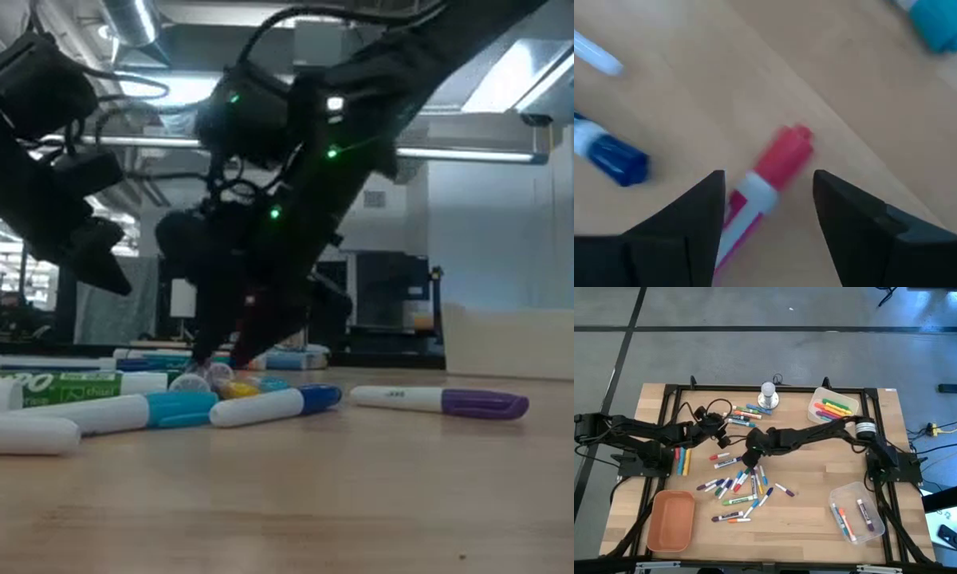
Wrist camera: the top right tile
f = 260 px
For the red cap near (775, 162), what's the left/right correction for the gripper? Tell me briefly.

From here, 4 millimetres right.

How much more forward travel do the fingers need to be level with the red cap near (775, 162)? Tell me briefly.

12 millimetres from the fingertips.

